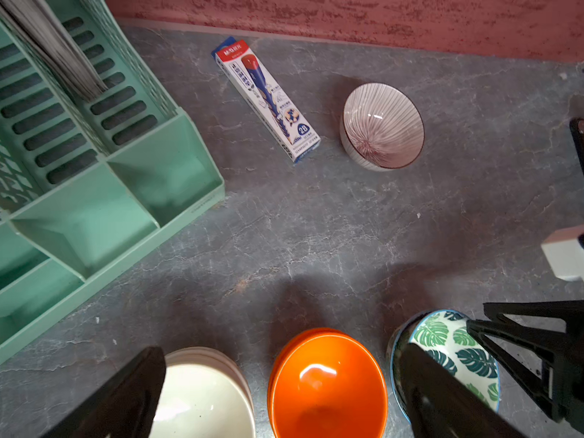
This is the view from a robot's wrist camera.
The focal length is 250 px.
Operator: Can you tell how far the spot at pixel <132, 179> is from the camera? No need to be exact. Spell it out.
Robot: Twenty-five centimetres
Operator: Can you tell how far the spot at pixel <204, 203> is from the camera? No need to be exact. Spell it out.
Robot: Twenty-eight centimetres
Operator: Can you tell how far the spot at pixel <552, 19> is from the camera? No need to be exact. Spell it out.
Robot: Forty-six centimetres
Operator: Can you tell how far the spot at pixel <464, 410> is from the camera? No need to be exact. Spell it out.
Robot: Seven centimetres
